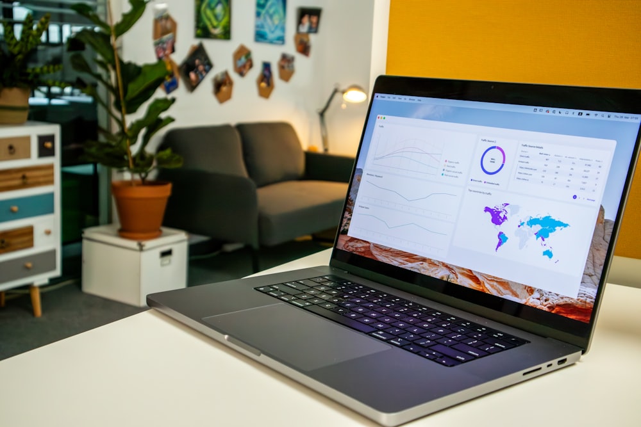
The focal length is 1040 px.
depth at the white storage box located at <132, 264>: 4.0 m
Euclidean the white storage box located at <132, 264>–the sofa cushion located at <298, 209>: 0.8 m
the terracotta plant pot located at <140, 207> distance to camera: 4.0 m
the photo on wall located at <163, 33> depth from viewpoint: 4.5 m
sensor-to-sofa cushion located at <298, 209> distance: 4.4 m
